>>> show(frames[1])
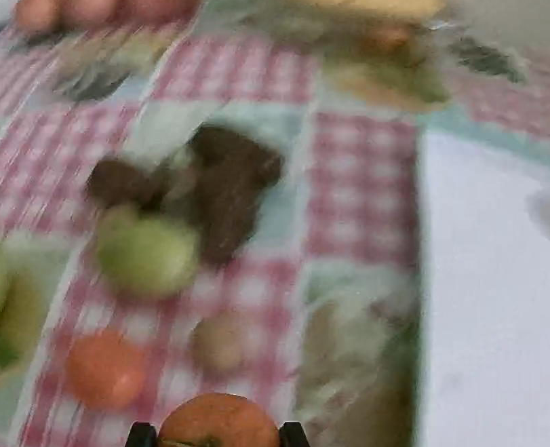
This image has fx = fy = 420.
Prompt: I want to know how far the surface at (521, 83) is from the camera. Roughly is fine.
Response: 37 cm

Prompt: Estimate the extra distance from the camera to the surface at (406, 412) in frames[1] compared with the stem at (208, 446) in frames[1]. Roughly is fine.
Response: 8 cm

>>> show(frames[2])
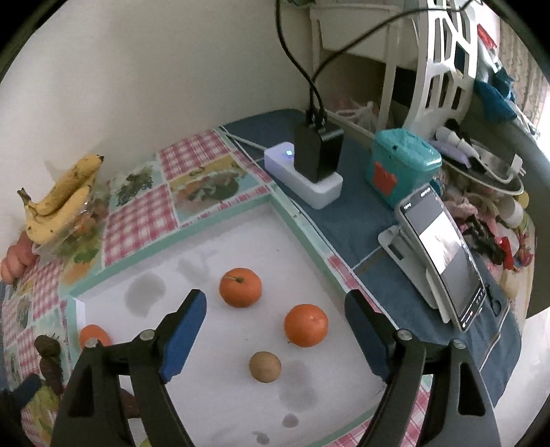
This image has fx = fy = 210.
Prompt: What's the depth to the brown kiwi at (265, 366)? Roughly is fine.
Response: 14 cm

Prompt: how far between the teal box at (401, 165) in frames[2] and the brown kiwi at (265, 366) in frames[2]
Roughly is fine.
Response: 24 cm

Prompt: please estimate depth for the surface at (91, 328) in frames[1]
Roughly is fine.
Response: 19 cm

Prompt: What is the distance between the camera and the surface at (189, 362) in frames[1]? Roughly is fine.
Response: 18 cm

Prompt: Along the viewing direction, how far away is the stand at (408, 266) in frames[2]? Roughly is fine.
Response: 20 cm

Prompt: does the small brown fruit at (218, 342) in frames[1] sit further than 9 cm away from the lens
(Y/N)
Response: Y

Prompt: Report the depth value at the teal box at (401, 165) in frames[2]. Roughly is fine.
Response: 20 cm

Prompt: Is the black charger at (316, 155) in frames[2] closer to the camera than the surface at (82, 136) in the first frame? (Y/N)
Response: Y

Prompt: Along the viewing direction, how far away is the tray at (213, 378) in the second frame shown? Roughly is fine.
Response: 15 cm

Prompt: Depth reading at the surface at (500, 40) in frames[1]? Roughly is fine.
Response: 42 cm

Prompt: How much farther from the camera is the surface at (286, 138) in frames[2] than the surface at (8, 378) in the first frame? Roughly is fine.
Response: 19 cm

